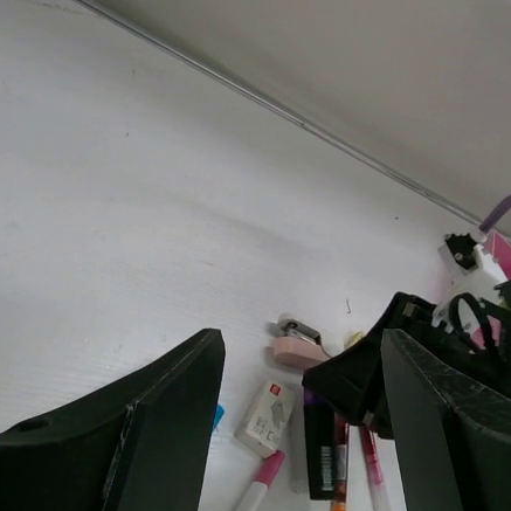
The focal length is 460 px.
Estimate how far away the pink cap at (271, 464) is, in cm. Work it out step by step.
Physical size ≈ 2.4 cm
Edges: (263, 482), (278, 452)
Apparent size = sqrt((278 - 263)^2 + (482 - 452)^2) = 34 px
Depth = focal length * physical size / apparent size = 460 * 2.4 / 34 = 32.5 cm
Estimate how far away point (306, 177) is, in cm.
57.1
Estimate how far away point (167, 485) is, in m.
0.096
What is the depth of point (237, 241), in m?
0.445
